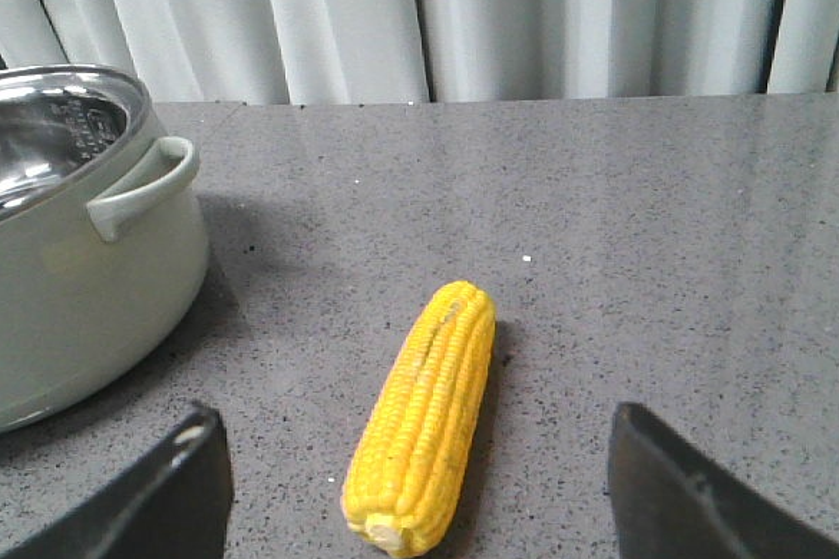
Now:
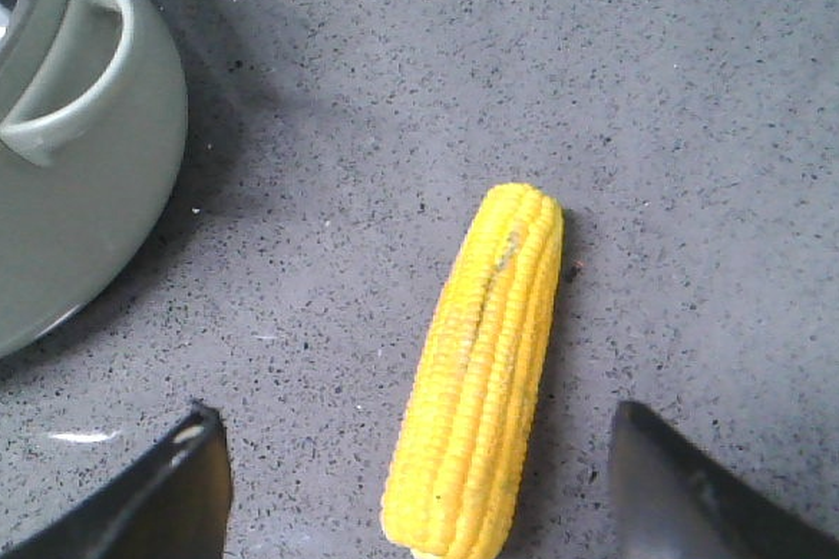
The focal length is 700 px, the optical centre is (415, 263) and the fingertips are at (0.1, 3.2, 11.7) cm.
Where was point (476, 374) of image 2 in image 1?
[424, 381]
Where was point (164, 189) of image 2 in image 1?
[182, 305]
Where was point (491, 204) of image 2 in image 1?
[438, 294]
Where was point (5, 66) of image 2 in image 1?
[101, 167]
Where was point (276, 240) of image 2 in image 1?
[267, 350]
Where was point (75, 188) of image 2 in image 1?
[124, 269]
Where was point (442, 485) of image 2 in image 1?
[394, 450]
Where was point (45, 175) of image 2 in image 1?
[105, 252]
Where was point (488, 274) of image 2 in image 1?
[435, 326]
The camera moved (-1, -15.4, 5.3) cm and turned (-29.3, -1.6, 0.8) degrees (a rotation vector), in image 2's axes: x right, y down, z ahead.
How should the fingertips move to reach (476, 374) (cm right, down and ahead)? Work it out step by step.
Same point in image 1: (424, 381)
Lens distortion: small
Without the rotation = (424, 381) rotated by (29.3, 1.6, -0.8) degrees = (444, 12)
Disparity in y = 12 - 374 = -362 px
Pixels from centre = 12 - 263 = -251 px
Depth = (focal length * move down - pixels from centre * move ahead) / disparity = (700 * (-15.4) - (-251) * 5.3) / (-362) = (-10780 - (-1330.3)) / (-362) = -9449.7 / (-362) = 26.1 cm
Right of the camera = (x - centre x) * depth / focal length = (476 - 415) * 26.1 / 700 = 2.3 cm
Down from the camera = (y - centre y) * depth / focal length = (374 - 263) * 26.1 / 700 = 4.1 cm
From the fingertips = (right, down, depth) - fingertips = (2.3, 4.1, 26.1) - (0.1, 3.2, 11.7) = (2.2, 0.9, 14.4) cm
Between the fingers? no
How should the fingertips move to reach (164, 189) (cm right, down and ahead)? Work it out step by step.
Same point in image 1: (182, 305)
Lens distortion: small
Without the rotation = (182, 305) rotated by (29.3, 1.6, -0.8) degrees = (178, -71)
Disparity in y = -71 - 189 = -260 px
Pixels from centre = -71 - 263 = -334 px
Depth = (focal length * move down - pixels from centre * move ahead) / disparity = (700 * (-15.4) - (-334) * 5.3) / (-260) = (-10780 - (-1770.2)) / (-260) = -9009.8 / (-260) = 34.7 cm
Right of the camera = (x - centre x) * depth / focal length = (164 - 415) * 34.7 / 700 = -12.4 cm
Down from the camera = (y - centre y) * depth / focal length = (189 - 263) * 34.7 / 700 = -3.7 cm
From the fingertips = (right, down, depth) - fingertips = (-12.4, -3.7, 34.7) - (0.1, 3.2, 11.7) = (-12.5, -6.9, 23.0) cm
Between the fingers? no
